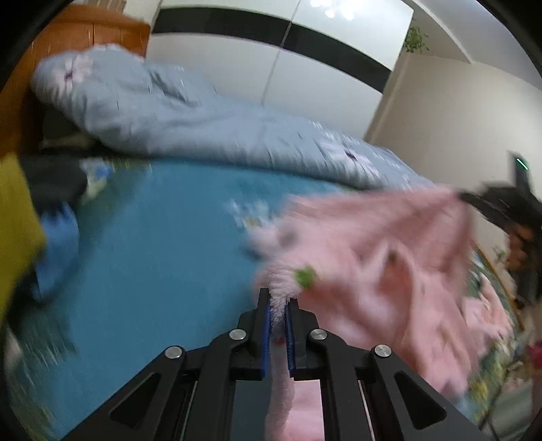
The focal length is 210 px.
Seen from the camera, the grey-blue quilt at 190,129 lies at a depth of 0.447 m.
The spot at 118,357 and the grey-blue quilt at 190,129 are 0.506 m apart.
distance from the spot at 168,214 to the blue flowered bedspread at 152,244 is roughly 0.070 m
The spot at 340,386 and the blue flowered bedspread at 152,244 differ in depth, and the closer of them is the spot at 340,386.
Between the spot at 187,209 and the spot at 104,206, the distance is 0.159 m.
